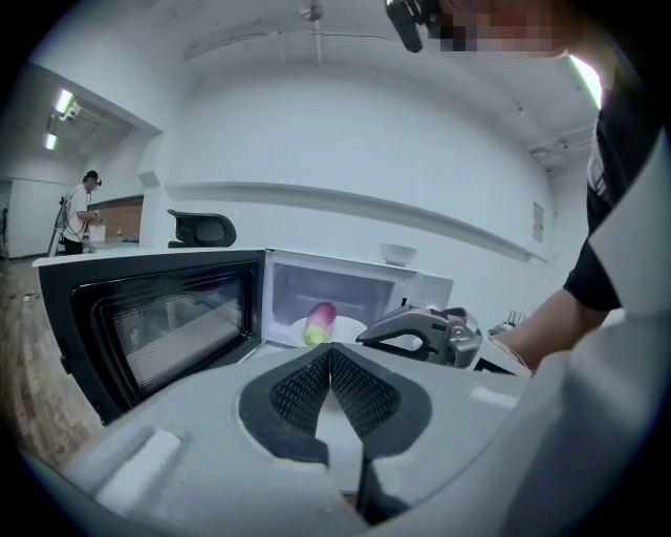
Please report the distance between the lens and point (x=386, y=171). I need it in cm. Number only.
123.8
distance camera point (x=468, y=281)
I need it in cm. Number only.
147.7
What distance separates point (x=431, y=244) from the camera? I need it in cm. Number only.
143.1
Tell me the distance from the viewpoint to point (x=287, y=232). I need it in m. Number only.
1.454
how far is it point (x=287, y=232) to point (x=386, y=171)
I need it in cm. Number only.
105.6
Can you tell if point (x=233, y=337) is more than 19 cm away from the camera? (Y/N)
Y
